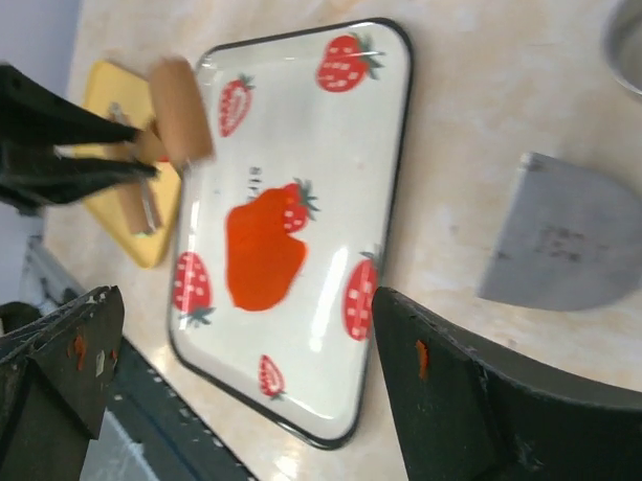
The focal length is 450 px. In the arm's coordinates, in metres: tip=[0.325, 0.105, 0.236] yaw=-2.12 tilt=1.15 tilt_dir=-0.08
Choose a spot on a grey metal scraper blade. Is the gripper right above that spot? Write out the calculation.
Grey metal scraper blade: pixel (578, 245)
Spot straight below the gripper: (481, 282)
Error right in the image ≈ 0.059 m
Error up in the image ≈ 0.023 m
Image right, in the arm's axes = (cos(yaw), sin(yaw)) = (cos(-2.12), sin(-2.12)) = (-0.522, -0.853)
Image up, in the arm's axes = (-sin(yaw), cos(yaw)) = (0.853, -0.522)
Move = error right · image right + error up · image up = 0.059 · (-0.522, -0.853) + 0.023 · (0.853, -0.522) = (-0.011, -0.062) m
New position = tip + move = (0.325, 0.105) + (-0.011, -0.062) = (0.314, 0.043) m
Distance to move = √((-0.011)² + (-0.062)²) = 0.063 m
Lined up (within 0.02 m)? 0.063 ≥ 0.02, so no
